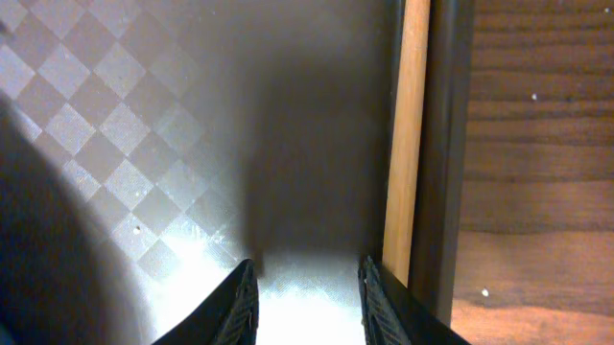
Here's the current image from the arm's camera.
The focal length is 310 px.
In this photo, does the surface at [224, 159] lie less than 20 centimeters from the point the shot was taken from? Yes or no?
yes
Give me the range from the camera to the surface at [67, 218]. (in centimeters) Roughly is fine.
10 centimeters
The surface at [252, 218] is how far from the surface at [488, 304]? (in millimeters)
84 millimeters
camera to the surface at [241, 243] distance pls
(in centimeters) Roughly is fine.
10 centimeters
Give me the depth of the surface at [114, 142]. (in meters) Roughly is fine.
0.10 meters
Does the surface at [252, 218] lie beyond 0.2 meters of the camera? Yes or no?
no
